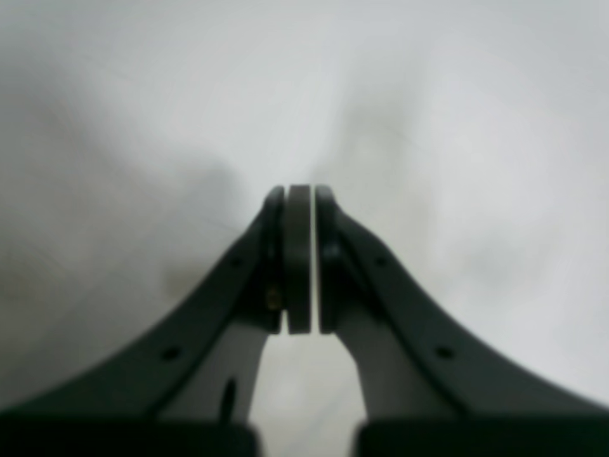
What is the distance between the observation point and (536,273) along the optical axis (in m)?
0.187

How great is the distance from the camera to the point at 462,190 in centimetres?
19.5

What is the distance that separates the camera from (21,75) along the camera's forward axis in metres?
0.222

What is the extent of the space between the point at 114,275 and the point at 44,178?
0.075 metres

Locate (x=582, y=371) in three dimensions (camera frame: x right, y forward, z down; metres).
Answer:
(0.147, 0.180, 0.076)

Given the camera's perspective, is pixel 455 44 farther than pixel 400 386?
Yes

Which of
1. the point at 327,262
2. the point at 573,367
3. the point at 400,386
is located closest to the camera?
the point at 400,386

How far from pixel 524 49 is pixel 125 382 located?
9.92 inches

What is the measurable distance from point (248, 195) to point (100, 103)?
0.364ft

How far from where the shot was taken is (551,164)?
0.193 meters

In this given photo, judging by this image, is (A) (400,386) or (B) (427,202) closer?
(A) (400,386)

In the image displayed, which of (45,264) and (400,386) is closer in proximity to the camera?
(400,386)

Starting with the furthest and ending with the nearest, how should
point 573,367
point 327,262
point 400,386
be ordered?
point 573,367, point 327,262, point 400,386

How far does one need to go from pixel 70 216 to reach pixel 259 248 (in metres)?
0.177

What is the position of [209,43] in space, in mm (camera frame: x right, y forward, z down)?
(-59, 217, -115)

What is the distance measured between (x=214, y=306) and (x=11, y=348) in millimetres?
206

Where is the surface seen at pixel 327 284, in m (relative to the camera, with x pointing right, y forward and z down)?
(0.006, 0.093, 0.015)

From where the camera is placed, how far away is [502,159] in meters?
0.196

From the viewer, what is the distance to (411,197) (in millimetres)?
196

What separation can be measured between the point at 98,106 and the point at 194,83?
6.2 centimetres

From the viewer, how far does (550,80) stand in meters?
0.198

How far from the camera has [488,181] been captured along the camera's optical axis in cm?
19.5

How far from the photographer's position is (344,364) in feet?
0.606
